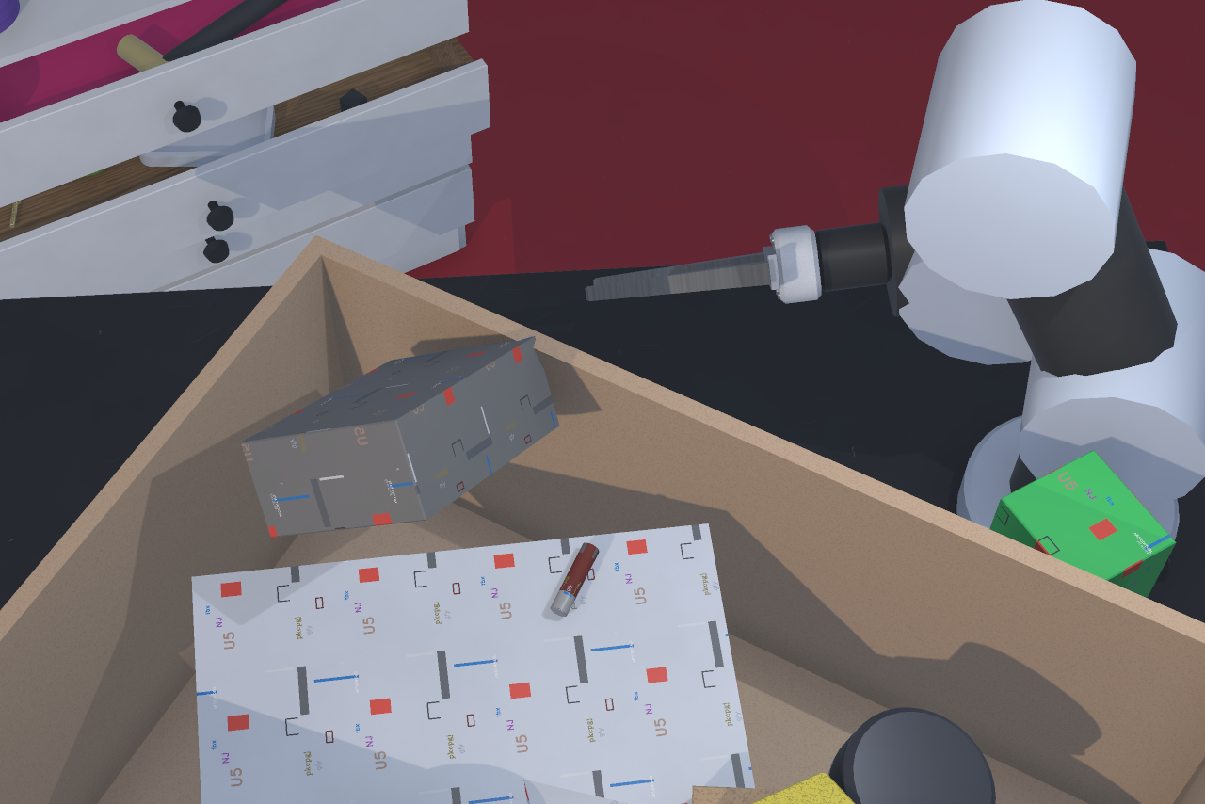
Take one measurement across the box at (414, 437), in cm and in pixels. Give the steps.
Real size ≈ 18.2 cm
Edges: (255, 488), (551, 395)
Size in pixels = sqrt((551 - 255)^2 + (488 - 395)^2) = 310 px
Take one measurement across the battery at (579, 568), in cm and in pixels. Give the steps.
Real size ≈ 4.6 cm
Edges: (557, 614), (592, 544)
Size in pixels = sqrt((592 - 557)^2 + (614 - 544)^2) = 78 px
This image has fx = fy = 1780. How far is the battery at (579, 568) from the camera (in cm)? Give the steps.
Depth = focal length * real size / size in pixels = 1780 * 4.6 / 78 = 105.0 cm
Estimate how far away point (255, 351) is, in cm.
104.3
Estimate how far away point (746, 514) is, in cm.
105.1
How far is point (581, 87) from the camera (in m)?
2.443
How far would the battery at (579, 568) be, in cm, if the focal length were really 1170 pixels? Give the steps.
Depth = focal length * real size / size in pixels = 1170 * 4.6 / 78 = 69.0 cm
